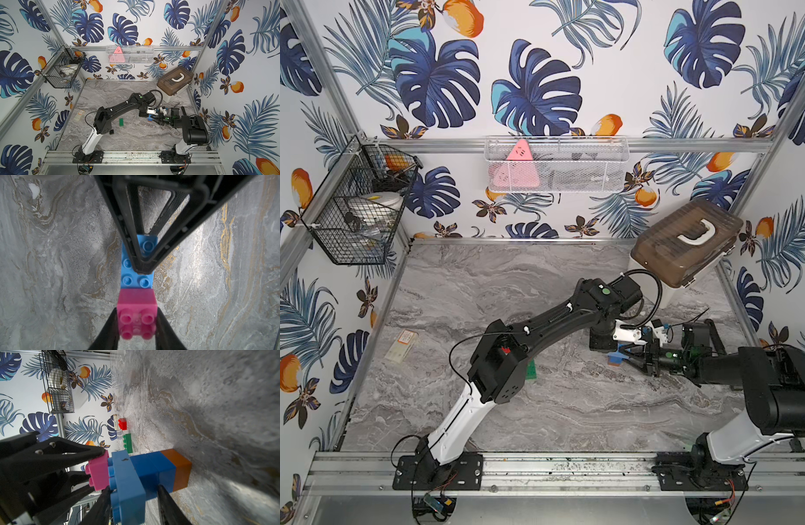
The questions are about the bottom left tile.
Input: How far off is the red brick at (122, 424) from whoever took this picture?
Output: 36.7 cm
Input: How far off is the orange brick at (181, 470) from whoever took this picture?
Output: 9.6 cm
Input: How far off is the partly built spoon at (152, 471) from whoever took this picture?
Output: 8.9 cm
